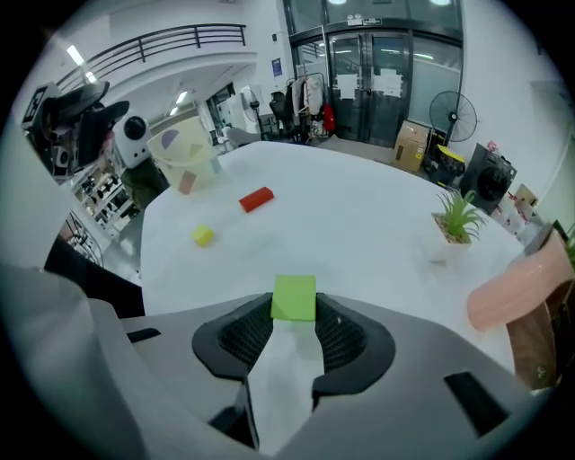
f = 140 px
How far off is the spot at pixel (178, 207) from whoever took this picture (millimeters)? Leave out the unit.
303
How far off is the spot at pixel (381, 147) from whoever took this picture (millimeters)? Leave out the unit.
2373
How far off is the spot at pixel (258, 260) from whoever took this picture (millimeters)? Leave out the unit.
172
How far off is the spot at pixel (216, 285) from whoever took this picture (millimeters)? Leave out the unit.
155
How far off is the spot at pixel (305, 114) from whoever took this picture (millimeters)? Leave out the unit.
2314
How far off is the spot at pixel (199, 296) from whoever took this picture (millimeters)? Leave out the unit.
146
